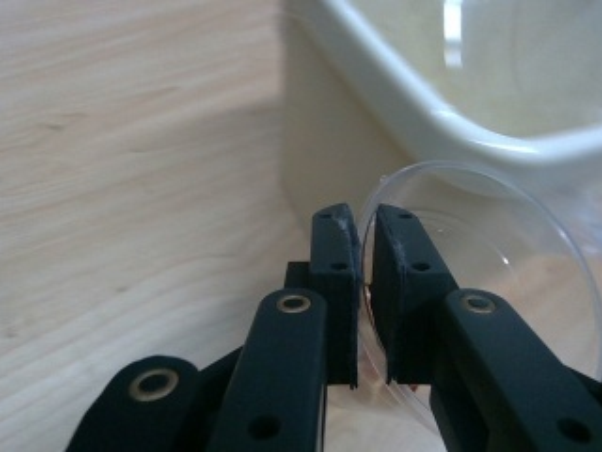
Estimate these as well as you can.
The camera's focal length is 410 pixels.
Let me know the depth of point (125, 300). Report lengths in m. 0.228 metres.
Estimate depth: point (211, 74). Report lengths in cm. 34.6 centimetres.
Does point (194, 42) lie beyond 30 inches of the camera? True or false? False.
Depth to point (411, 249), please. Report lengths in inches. 3.4 inches.
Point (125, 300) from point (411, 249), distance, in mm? 188 millimetres.
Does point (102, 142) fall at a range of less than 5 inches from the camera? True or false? False.
